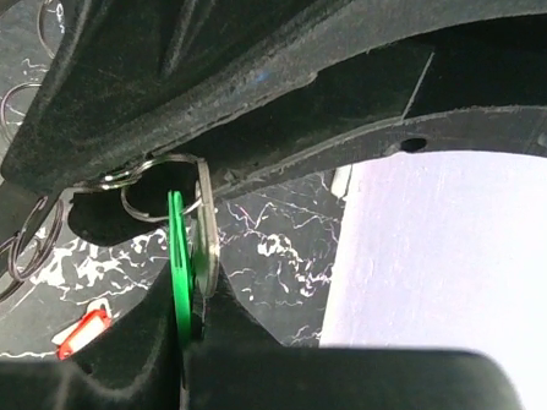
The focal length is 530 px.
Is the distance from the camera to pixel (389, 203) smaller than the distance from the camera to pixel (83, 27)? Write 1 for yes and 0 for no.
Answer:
0
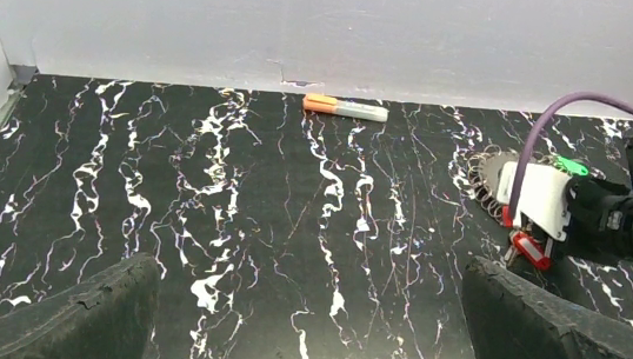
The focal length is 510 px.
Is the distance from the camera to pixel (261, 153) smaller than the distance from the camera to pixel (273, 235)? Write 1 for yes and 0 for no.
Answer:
0
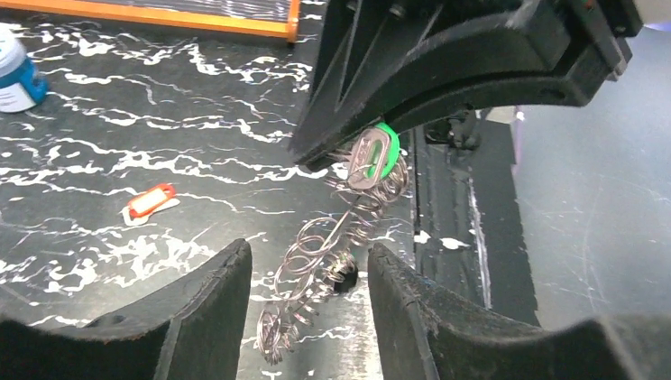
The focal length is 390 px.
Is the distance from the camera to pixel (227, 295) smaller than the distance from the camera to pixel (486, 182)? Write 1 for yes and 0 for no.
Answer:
1
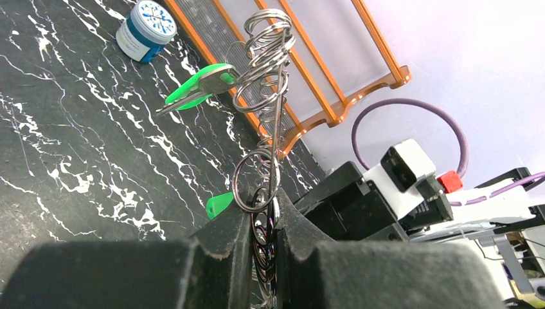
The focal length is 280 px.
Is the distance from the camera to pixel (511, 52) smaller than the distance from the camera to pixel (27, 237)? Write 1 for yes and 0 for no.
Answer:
0
